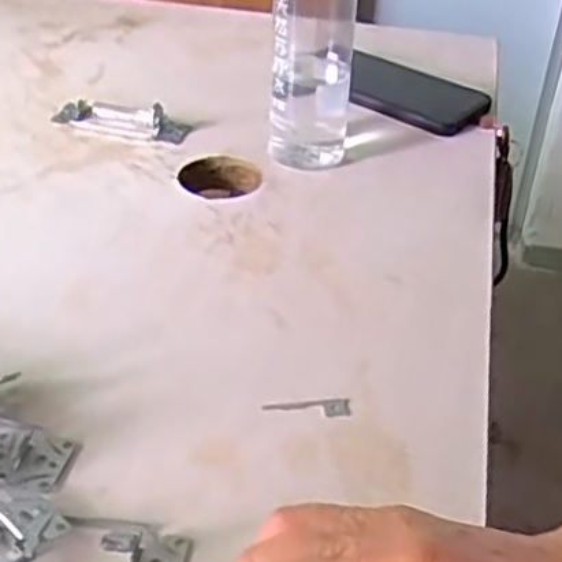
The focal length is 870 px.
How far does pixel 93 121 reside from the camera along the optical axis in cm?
66.5

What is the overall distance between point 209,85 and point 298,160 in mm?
165

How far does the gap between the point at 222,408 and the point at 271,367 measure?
0.127 ft

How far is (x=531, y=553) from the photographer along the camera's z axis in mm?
273

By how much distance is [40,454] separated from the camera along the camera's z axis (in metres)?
0.397

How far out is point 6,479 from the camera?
1.259ft

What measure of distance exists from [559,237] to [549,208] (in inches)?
3.00

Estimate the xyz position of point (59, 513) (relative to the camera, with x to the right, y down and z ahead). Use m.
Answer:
(-0.094, 0.099, 0.367)

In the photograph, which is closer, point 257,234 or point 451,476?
point 451,476

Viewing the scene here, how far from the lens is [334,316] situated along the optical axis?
492mm

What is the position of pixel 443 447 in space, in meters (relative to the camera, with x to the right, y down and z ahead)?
(0.078, 0.080, 0.411)

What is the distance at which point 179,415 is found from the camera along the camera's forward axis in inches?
16.80

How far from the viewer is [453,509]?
38.5cm

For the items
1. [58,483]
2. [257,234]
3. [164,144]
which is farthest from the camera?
[164,144]

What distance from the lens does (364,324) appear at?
0.486m

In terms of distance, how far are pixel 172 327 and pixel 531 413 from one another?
3.444 feet

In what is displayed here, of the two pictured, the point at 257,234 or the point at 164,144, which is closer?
the point at 257,234

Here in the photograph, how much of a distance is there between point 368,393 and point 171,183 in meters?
0.234

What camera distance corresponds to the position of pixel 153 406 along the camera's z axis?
1.417 ft

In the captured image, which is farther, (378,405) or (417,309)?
(417,309)

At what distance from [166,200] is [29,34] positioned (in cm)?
31.8

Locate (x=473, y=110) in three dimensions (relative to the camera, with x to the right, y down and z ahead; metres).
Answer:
(0.156, -0.138, 0.701)

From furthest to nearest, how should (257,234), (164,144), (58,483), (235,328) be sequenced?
(164,144) > (257,234) > (235,328) > (58,483)
